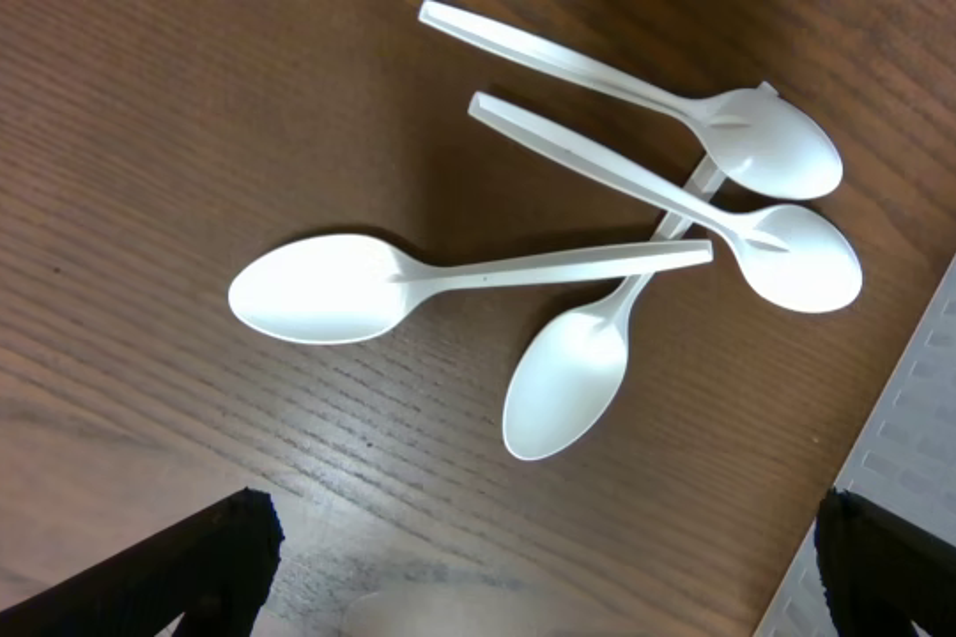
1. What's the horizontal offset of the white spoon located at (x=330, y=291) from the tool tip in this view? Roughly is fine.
Around 7 cm to the left.
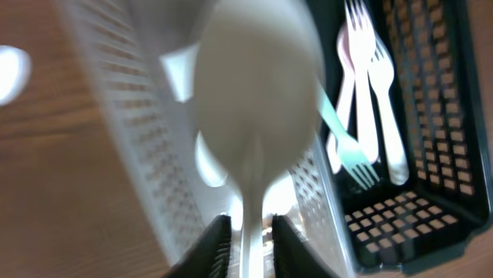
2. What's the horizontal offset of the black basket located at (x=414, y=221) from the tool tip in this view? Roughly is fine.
Around 15 cm to the right.
